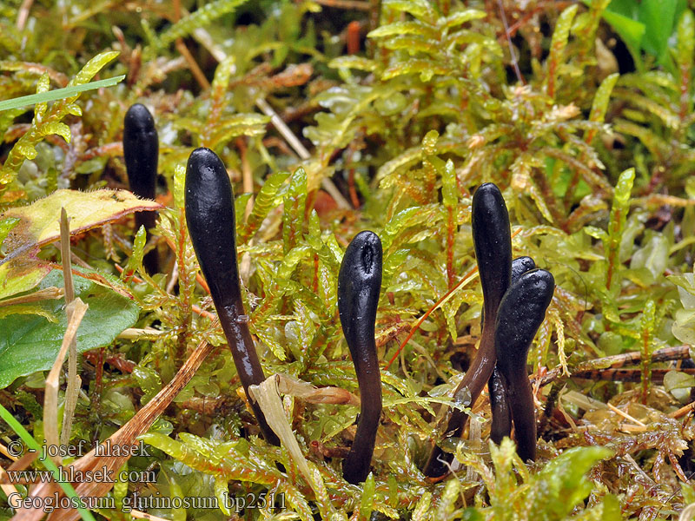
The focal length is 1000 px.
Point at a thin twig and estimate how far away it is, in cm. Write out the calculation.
Pixel: (72, 344)
Opposite edges: (63, 208), (69, 441)
Size in pixels = sqrt((69 - 63)^2 + (441 - 208)^2) = 233 px
True size: about 3.5 cm
Distance from the camera = focal length * true size / size in pixels = 1000 * 3.5 / 233 = 15.0 cm
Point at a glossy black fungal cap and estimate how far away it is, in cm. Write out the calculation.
Pixel: (221, 263)
Opposite edges: (198, 148), (268, 440)
Size in pixels = sqrt((268 - 198)^2 + (440 - 148)^2) = 300 px
True size: about 4.5 cm
Distance from the camera = focal length * true size / size in pixels = 1000 * 4.5 / 300 = 15.0 cm
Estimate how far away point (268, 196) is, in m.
0.187
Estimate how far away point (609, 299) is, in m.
0.202
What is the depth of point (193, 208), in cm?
14.7
